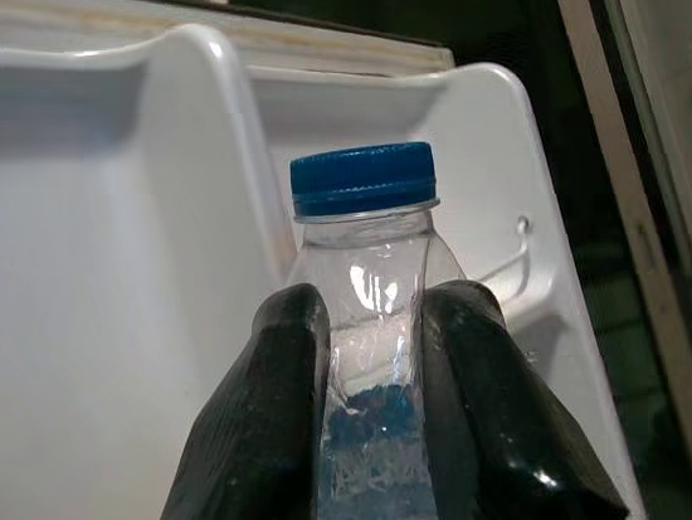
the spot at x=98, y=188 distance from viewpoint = 160 mm
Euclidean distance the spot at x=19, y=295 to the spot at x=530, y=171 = 220 mm
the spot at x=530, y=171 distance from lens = 253 mm
